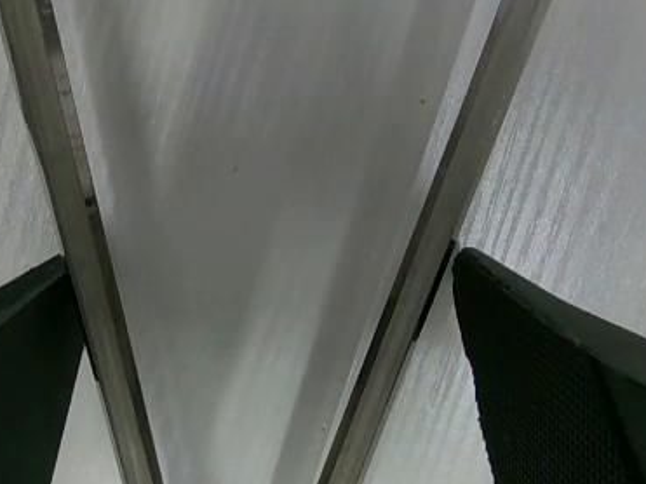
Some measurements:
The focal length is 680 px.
Q: What distance is the point at (528, 248) from the camera at?
A: 153 mm
Q: The point at (122, 213) to the point at (624, 363), how far?
A: 99 mm
Q: Give the depth of the point at (16, 392) relative to the camera.
A: 108 mm
Q: Judging by depth only, is the point at (370, 115) nearer to the viewer than the point at (624, 363)?
A: No
Q: Check whether the distance from the camera to the point at (155, 444) is below 300 mm.
A: Yes
